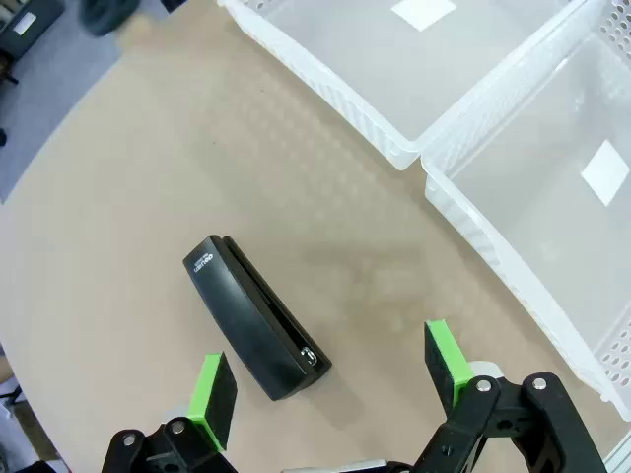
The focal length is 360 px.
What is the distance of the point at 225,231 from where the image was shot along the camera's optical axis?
0.856ft

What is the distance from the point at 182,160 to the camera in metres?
0.273

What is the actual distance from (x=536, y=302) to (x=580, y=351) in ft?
0.136

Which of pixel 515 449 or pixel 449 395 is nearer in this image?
pixel 449 395

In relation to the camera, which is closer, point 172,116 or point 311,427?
point 311,427

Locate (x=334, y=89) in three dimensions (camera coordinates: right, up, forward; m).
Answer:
(0.010, 0.085, 0.186)

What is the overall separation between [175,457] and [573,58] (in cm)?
38.4

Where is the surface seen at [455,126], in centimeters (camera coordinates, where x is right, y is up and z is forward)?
(7.5, 6.2, 17.4)

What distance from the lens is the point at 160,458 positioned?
0.085m

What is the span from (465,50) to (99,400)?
0.442m

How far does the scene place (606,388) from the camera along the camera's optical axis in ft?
0.471

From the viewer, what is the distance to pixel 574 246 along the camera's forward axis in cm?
21.9

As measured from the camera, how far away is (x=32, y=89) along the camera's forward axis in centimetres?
150.3

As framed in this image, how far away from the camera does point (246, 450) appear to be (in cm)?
24.2

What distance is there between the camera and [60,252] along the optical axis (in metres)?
0.285

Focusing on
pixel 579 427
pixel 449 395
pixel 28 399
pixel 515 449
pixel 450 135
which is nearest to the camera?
pixel 579 427

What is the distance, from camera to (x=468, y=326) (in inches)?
9.00

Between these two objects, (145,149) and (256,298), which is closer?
(256,298)

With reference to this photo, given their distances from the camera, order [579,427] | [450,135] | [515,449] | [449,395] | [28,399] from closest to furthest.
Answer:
[579,427] → [449,395] → [450,135] → [515,449] → [28,399]

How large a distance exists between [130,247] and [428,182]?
0.235m

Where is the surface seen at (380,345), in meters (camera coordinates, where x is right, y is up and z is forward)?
(0.044, -0.071, 0.237)

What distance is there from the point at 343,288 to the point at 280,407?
0.100 metres

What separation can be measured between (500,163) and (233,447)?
0.296m
